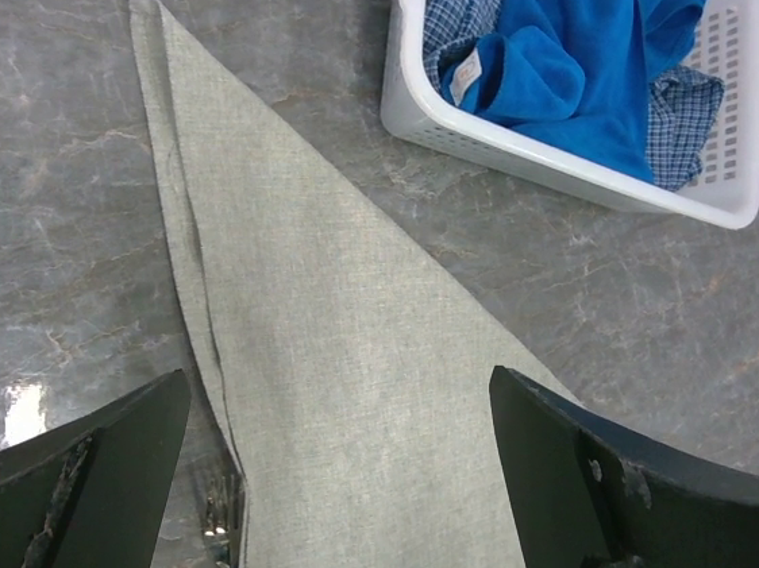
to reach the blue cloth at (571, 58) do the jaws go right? yes
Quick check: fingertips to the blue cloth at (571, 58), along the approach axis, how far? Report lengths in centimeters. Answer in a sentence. Only counting the approach direction, the blue cloth at (571, 58) is forward of the fingertip plane by 30.8 cm.
